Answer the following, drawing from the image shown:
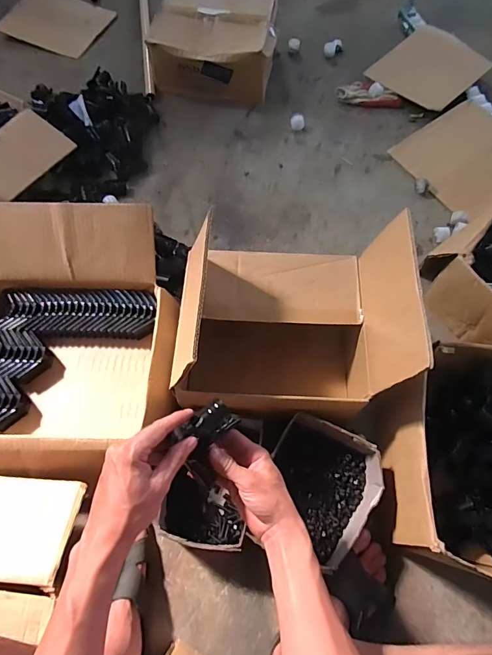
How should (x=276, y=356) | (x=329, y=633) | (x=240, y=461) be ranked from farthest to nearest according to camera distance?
(x=276, y=356), (x=240, y=461), (x=329, y=633)

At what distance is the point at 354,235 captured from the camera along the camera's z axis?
36.41 inches

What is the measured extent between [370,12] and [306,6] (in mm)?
215

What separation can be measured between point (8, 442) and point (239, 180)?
30.37 inches

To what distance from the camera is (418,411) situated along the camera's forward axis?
24.57 inches

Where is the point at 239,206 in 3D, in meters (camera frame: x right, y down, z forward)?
(-0.016, -0.295, 0.968)

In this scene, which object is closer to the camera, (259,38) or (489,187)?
(489,187)

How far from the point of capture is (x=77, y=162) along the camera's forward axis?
100.4 cm

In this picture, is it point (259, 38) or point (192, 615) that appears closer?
point (192, 615)

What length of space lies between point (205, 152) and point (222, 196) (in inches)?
6.25

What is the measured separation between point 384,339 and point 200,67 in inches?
36.09

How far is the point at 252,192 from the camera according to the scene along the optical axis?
98.7cm

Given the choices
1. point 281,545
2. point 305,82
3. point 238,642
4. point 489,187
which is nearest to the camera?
point 281,545

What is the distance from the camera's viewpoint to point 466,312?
0.76m

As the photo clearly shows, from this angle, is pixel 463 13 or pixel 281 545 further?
pixel 463 13

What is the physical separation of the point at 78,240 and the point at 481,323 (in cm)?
75.3

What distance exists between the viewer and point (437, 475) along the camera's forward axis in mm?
664

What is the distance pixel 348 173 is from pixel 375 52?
0.50 m

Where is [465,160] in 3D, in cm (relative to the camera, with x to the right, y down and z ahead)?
(53.2, -40.6, 97.9)

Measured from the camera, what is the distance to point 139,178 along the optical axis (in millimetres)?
1001

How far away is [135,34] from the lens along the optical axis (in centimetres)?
127.5

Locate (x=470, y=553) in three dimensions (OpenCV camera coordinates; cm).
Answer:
(35.4, 35.7, 62.1)

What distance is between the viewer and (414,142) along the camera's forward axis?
102.8 cm
